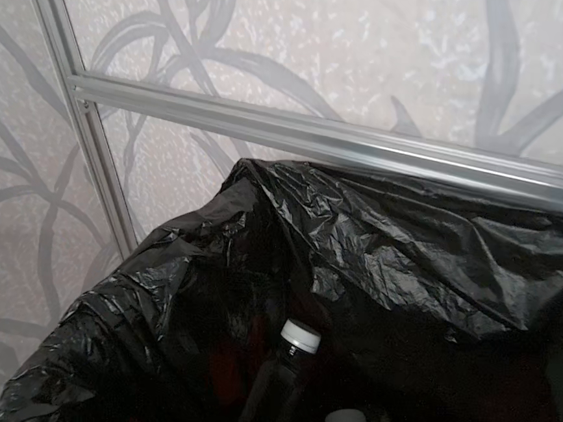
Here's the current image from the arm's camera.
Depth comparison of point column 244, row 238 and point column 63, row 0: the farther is point column 63, row 0.
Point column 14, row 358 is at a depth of 72.7 cm.
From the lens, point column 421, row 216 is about 34.0 cm away.
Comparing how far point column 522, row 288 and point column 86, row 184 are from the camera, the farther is point column 86, row 184.
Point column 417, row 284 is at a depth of 36.0 cm.
